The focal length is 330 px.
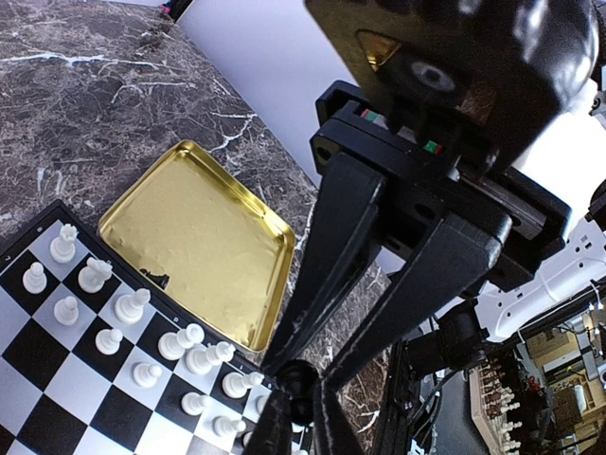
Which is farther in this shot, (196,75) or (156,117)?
(196,75)

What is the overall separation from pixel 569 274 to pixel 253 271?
1.156 feet

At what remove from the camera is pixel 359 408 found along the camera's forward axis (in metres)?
0.332

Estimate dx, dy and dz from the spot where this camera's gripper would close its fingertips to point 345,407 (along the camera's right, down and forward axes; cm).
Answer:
(5.2, 14.0, 22.4)

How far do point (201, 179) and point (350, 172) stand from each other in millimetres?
268

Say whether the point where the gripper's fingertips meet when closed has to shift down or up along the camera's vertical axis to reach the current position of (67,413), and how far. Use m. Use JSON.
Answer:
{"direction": "down", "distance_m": 0.048}

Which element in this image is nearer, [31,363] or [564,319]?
[31,363]

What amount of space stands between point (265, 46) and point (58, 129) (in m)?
0.420

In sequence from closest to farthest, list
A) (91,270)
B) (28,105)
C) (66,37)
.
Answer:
(91,270) → (28,105) → (66,37)

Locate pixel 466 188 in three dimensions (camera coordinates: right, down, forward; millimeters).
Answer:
(51, -12, 88)

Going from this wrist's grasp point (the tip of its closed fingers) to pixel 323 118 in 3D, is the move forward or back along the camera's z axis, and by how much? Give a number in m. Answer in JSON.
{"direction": "forward", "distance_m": 0.025}

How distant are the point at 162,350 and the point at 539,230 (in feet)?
0.700

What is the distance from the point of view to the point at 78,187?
22.3cm

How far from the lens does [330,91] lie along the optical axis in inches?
4.39

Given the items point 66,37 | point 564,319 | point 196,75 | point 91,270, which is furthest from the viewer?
point 564,319

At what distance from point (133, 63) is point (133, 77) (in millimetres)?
34

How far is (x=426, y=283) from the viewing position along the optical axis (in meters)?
0.086

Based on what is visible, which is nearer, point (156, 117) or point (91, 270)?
point (91, 270)

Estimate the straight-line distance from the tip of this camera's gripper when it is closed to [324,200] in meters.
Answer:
0.064

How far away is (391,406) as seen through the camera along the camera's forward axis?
37.2 centimetres

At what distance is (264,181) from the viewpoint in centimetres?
43.2

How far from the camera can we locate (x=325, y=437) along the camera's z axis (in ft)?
0.213

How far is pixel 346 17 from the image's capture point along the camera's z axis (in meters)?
0.037

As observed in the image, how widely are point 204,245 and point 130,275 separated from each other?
0.095 meters

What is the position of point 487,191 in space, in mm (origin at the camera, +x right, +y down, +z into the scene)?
(59, -12, 88)

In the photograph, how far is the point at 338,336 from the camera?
1.232 ft

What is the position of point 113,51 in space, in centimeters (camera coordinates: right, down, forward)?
(-23.2, -22.6, 32.8)
